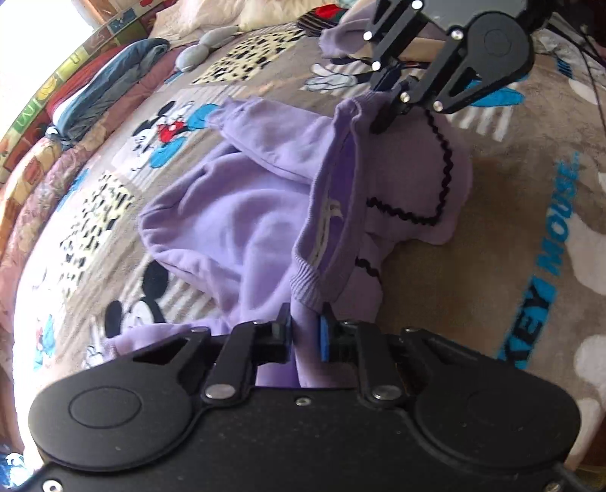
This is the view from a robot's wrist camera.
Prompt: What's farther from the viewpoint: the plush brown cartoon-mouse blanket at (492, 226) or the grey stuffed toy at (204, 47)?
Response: the grey stuffed toy

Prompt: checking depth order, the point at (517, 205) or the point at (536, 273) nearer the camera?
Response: the point at (536, 273)

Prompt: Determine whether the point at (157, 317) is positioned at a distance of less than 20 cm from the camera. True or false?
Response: false

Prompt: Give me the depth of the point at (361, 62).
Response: 42.5 cm

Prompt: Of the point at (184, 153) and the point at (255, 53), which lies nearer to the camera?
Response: the point at (184, 153)

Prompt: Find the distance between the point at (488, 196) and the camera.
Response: 24.0 cm

